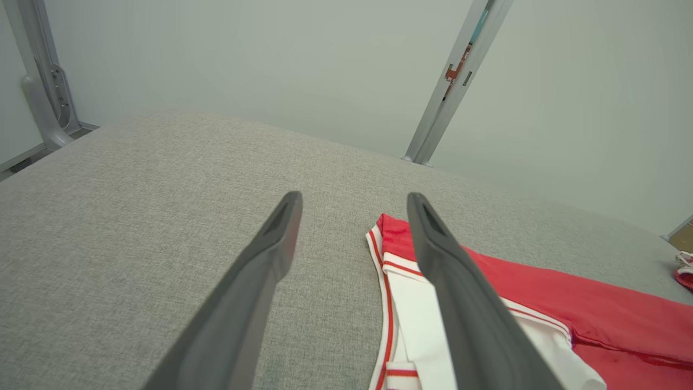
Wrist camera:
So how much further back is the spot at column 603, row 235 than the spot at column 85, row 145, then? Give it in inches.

5.2

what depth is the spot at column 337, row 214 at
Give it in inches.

10.9

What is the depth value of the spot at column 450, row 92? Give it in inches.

25.8

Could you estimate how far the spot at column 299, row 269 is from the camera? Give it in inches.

8.4

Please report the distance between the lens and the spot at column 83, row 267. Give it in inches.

6.9

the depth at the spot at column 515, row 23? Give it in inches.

22.1

